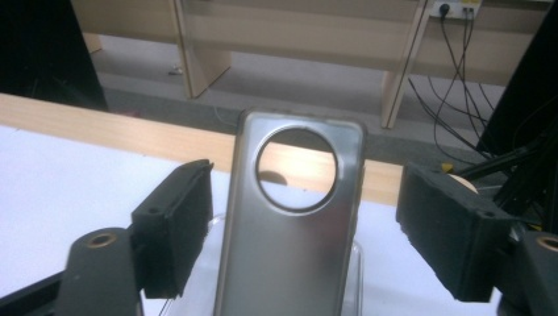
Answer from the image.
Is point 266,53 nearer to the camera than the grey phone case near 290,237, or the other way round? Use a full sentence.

Out of the grey phone case near 290,237 and point 266,53, closest to the camera is the grey phone case near 290,237.

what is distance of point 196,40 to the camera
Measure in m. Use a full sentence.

The z-distance from the camera to point 196,40 is 1.575 metres.

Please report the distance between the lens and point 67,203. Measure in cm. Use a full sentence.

Point 67,203 appears at a camera distance of 29.0 centimetres.

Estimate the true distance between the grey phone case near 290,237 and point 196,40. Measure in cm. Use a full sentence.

The distance of the grey phone case near 290,237 from point 196,40 is about 163.3 centimetres.

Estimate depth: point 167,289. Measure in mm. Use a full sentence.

Point 167,289 appears at a camera distance of 71 millimetres.

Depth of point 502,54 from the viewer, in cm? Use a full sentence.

Point 502,54 is at a depth of 123.6 centimetres.

